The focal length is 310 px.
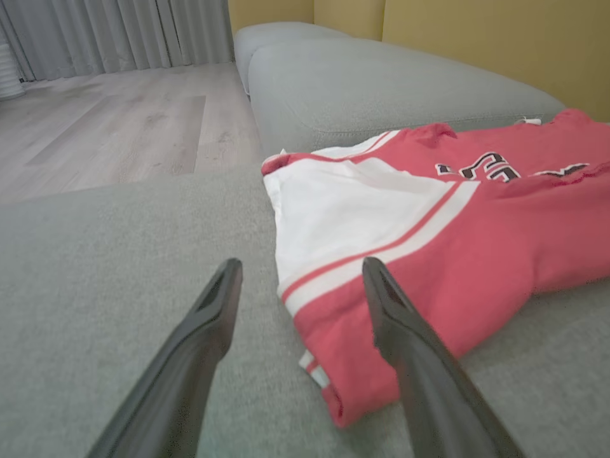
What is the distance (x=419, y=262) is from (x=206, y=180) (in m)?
0.213

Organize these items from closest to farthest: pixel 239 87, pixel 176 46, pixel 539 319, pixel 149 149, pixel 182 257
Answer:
pixel 539 319
pixel 182 257
pixel 149 149
pixel 239 87
pixel 176 46

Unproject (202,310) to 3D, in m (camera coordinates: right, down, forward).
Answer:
(-0.026, 0.021, 0.078)

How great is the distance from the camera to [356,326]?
12.2cm

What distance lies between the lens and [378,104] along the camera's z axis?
53.5 centimetres

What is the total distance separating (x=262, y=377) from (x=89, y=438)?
0.067m

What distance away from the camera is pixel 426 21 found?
1.071 metres

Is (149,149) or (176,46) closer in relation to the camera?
(149,149)

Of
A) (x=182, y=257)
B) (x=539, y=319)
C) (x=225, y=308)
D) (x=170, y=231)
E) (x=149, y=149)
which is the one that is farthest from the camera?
(x=149, y=149)

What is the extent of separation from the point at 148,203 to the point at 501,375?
0.258m

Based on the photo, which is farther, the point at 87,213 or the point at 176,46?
the point at 176,46

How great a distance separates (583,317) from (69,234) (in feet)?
1.032

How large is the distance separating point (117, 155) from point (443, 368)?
4.931 ft

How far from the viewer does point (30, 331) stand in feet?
0.485

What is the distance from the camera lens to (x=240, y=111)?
1726 millimetres

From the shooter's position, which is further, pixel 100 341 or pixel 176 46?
pixel 176 46

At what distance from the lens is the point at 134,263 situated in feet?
0.606

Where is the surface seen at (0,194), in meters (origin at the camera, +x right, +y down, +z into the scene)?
(-1.076, -0.124, 1.049)

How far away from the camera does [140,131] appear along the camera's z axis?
150.8 centimetres

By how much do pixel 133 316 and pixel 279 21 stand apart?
2590mm

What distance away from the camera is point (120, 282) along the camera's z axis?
0.172 metres

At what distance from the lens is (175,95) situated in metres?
2.068

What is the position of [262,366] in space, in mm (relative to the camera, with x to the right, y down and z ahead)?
(-18, 58, 128)
